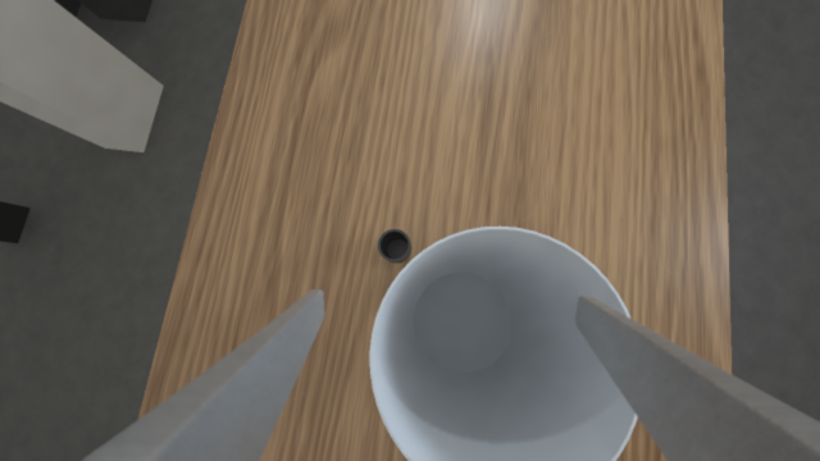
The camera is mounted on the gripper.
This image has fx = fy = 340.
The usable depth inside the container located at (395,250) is 1.5 inches.
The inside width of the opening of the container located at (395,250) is 1.0 inches.
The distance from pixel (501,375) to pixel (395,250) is 6.1 inches.
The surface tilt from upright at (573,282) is 0°.
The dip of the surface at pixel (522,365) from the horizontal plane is 86°.
